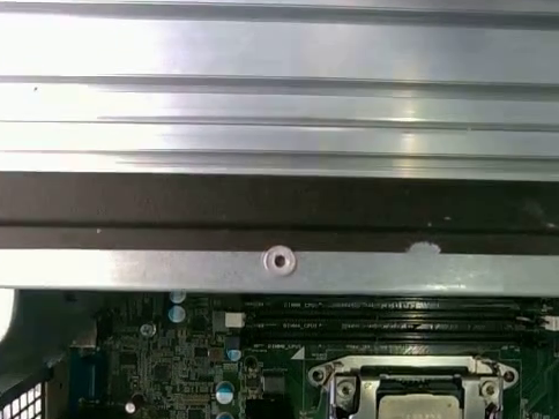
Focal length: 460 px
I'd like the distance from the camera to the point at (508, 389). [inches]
Depth: 8.9 in.
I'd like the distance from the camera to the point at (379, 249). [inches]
Depth: 2.9 in.
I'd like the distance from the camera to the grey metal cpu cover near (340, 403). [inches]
Depth: 8.4 in.
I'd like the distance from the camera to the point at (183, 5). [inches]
Depth: 9.8 in.
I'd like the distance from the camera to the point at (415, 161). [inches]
Depth: 10.4 in.
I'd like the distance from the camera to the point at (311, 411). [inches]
Depth: 8.5 in.
